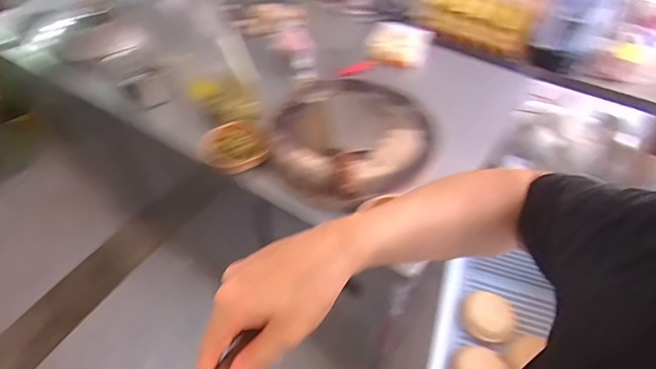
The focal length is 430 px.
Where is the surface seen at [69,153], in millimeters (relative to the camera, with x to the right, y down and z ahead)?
(-888, -108, 1451)

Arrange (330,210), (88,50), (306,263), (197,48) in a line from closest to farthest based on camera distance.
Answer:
(306,263)
(330,210)
(197,48)
(88,50)

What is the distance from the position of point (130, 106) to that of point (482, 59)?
905 mm

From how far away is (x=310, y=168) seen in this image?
789mm

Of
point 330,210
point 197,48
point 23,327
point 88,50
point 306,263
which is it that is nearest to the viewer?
point 306,263

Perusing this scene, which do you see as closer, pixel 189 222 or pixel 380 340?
pixel 380 340

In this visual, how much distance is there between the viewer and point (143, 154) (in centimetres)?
139.3

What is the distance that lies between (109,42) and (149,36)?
12.2 cm

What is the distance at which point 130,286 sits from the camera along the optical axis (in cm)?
141.0

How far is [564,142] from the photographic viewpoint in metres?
1.370

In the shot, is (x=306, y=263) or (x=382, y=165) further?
(x=382, y=165)

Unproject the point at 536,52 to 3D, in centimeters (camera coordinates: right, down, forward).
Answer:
(57.1, -36.2, 118.4)

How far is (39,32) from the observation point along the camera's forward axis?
3.976 ft

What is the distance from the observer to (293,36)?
1036 millimetres

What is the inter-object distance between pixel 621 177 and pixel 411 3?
0.908 meters

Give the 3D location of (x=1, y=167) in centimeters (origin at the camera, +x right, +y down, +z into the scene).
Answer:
(-126.0, -6.7, 162.2)

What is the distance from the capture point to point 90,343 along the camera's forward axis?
53.79 inches

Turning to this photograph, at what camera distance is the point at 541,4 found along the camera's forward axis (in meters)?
1.221

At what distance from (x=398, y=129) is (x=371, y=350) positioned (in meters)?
0.706

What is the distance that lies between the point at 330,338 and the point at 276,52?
2.815 feet

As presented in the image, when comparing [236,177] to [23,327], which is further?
[23,327]

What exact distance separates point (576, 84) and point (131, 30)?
1.253 m

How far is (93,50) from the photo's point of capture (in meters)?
1.140
